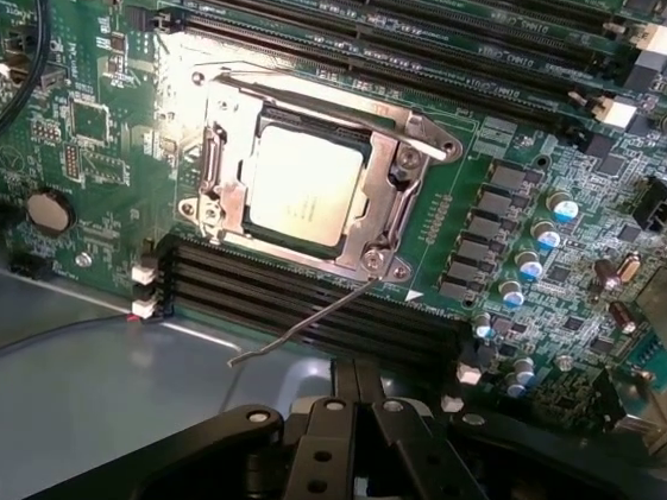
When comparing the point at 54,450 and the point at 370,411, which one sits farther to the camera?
the point at 54,450

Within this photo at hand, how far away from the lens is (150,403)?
7.64 inches

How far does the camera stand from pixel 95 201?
0.682 feet

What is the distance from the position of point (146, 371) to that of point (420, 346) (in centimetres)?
12.3

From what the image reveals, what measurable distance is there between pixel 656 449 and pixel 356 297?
13.4 cm

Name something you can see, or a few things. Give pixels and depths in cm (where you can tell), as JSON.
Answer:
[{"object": "thin wire lever", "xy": [312, 318]}, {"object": "cpu", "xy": [302, 188], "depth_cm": 17.7}]

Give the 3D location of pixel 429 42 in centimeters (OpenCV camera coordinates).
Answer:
(3.1, -6.6, 14.9)

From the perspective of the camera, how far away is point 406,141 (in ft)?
0.539

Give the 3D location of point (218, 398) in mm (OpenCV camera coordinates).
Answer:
(-51, 66, 205)

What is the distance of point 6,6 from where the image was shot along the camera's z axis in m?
0.168

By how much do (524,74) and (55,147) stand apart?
0.187 metres

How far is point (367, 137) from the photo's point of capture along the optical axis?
0.168 m

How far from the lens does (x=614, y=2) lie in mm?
138

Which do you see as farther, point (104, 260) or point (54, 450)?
point (104, 260)

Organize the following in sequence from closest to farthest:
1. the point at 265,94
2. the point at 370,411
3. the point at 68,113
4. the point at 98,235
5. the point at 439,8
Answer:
1. the point at 370,411
2. the point at 439,8
3. the point at 265,94
4. the point at 68,113
5. the point at 98,235

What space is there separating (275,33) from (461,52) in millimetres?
62

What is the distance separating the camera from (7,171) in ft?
0.681

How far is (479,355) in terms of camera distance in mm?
209
